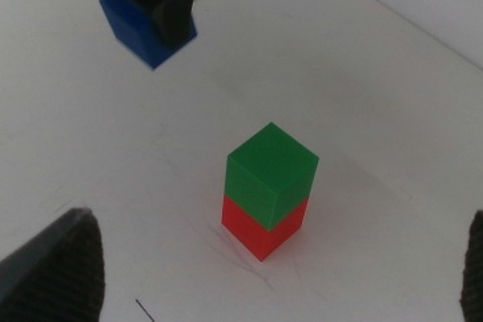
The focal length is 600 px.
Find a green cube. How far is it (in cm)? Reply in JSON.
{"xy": [272, 166], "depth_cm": 43.2}
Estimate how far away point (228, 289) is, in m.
0.48
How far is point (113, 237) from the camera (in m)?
0.51
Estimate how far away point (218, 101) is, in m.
0.61
